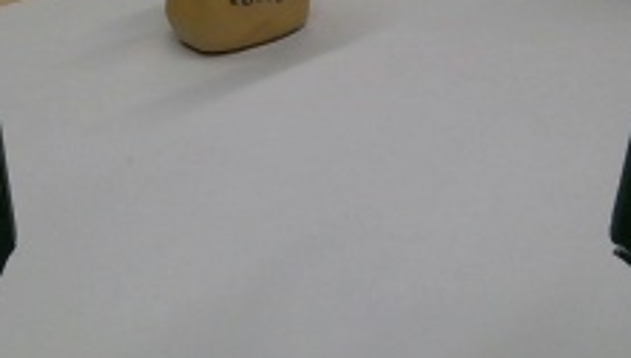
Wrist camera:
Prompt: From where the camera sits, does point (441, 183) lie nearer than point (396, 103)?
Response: Yes

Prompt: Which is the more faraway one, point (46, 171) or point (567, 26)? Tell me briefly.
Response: Out of point (46, 171) and point (567, 26), the one further from the camera is point (567, 26).

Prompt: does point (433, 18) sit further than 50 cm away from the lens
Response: No

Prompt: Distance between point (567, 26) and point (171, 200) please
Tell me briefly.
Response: Point (567, 26) and point (171, 200) are 24.6 cm apart.

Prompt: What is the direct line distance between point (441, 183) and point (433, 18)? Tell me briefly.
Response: The straight-line distance between point (441, 183) and point (433, 18) is 15.5 cm.

